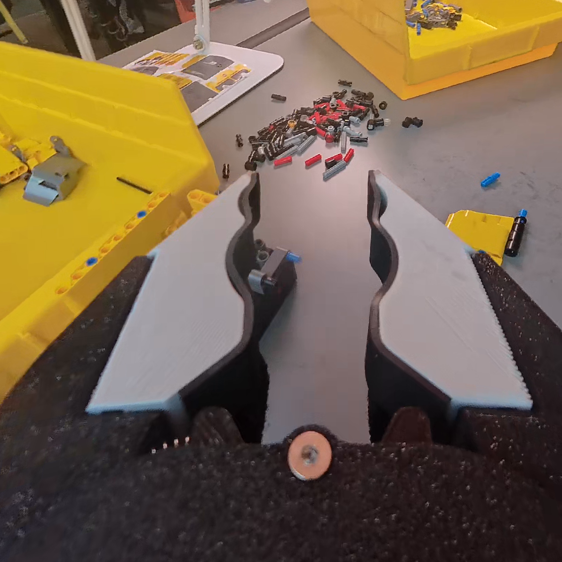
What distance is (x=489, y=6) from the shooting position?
393 mm

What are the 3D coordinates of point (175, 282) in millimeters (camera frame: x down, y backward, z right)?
(-1, -90, -23)

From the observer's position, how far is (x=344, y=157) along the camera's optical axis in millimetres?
310

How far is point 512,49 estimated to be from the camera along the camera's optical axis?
0.307 metres

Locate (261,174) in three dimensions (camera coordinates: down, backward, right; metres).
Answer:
(-0.093, -0.315, -0.016)

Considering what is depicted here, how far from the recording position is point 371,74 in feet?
1.261

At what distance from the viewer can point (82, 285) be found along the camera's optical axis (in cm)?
18.6

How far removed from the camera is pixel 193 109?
0.385 m

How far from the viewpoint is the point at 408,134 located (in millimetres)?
314

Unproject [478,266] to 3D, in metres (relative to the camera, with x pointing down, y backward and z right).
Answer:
(-0.004, -0.087, 0.048)

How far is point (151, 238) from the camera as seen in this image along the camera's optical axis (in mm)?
209

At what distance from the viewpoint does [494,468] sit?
0.054 metres
